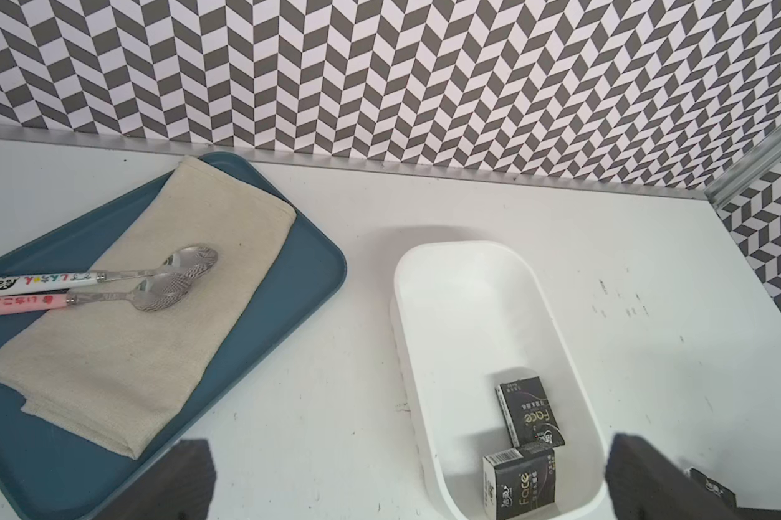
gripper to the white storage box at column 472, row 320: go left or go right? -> right
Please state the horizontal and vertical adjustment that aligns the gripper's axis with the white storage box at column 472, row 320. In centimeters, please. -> right: 11.4 centimeters / down: 24.4 centimeters
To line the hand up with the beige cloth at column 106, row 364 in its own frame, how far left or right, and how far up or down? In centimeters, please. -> left: 22.8 centimeters / down: 19.1 centimeters
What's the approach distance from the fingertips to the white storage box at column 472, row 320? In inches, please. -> 12.0 inches
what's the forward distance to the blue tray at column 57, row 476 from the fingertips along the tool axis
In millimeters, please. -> 129 millimeters
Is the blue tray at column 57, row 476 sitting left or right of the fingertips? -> left
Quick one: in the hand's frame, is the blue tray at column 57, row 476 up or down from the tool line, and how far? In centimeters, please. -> down: 22.9 centimeters
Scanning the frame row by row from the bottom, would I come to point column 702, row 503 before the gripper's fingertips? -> yes
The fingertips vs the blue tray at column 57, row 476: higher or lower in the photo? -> higher
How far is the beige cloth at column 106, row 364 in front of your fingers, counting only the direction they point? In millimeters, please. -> 195 millimeters
